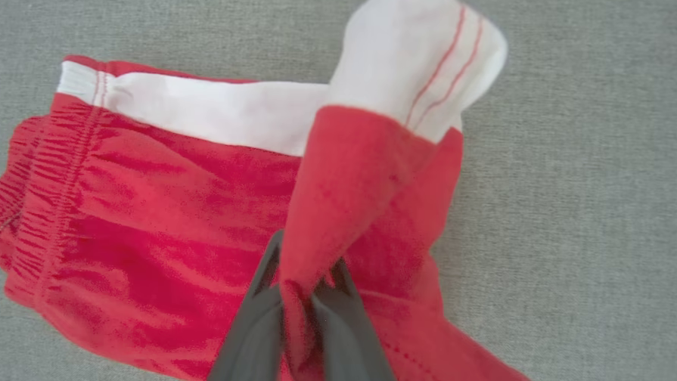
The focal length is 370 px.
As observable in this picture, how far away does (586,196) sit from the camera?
17.1cm

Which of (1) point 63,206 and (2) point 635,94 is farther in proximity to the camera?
(2) point 635,94

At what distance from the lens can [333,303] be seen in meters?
0.07

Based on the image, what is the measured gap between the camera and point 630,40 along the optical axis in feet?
0.57

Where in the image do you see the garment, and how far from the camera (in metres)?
(149,230), 0.147 metres

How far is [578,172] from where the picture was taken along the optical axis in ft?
0.56

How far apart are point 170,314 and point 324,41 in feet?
0.46

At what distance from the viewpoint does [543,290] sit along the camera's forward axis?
0.562ft

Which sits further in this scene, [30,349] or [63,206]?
[30,349]

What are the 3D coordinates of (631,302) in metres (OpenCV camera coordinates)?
(0.132, 0.051, 0.170)

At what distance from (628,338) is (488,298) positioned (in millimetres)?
66

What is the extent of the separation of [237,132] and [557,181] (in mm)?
145

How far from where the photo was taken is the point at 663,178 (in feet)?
0.56

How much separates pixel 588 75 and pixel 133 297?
221 millimetres

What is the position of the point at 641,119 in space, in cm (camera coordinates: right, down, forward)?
(13.6, -3.2, 17.2)

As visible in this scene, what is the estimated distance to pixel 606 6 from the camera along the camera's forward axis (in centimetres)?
17.5

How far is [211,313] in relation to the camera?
0.491 feet
